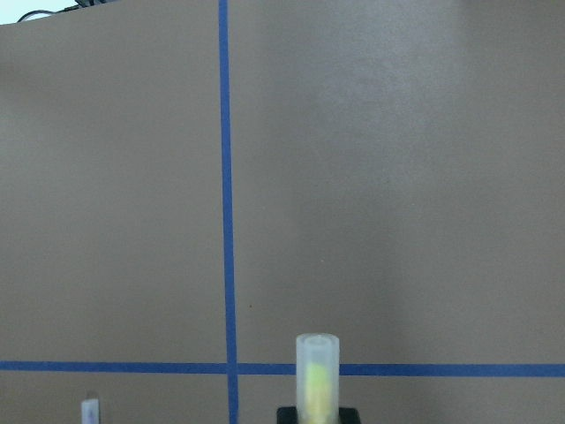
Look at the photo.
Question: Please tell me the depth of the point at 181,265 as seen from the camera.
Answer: 40.7 centimetres

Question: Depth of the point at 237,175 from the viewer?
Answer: 40.5 centimetres

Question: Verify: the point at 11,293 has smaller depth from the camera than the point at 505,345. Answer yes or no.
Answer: no

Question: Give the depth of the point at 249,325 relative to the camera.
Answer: 38.4 centimetres

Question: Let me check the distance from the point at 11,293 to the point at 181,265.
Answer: 20.5 centimetres

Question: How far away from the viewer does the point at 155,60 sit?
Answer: 44.2 centimetres

